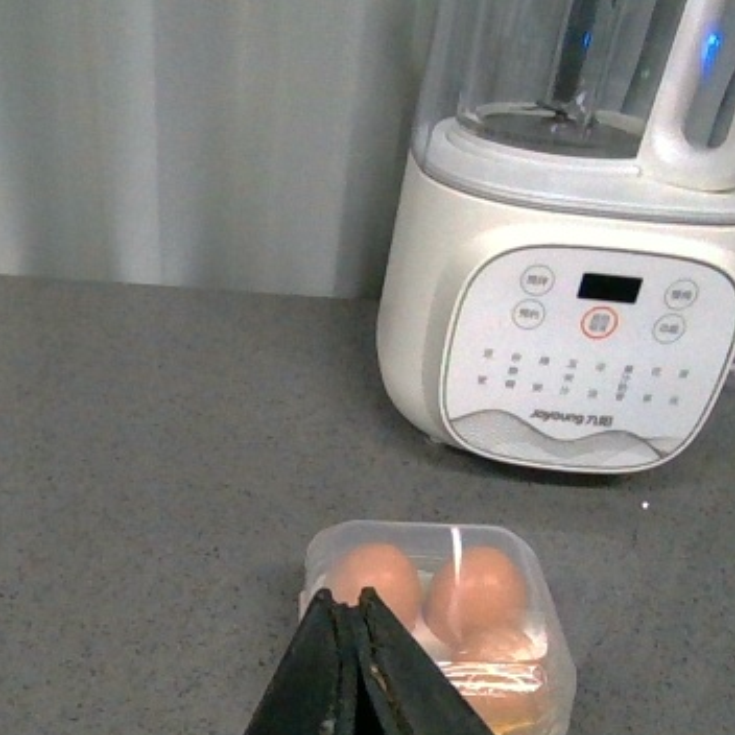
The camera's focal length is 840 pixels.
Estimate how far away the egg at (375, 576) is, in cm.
36.0
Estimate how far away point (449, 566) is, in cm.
35.4
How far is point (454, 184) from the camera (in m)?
0.45
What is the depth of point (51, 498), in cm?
46.9
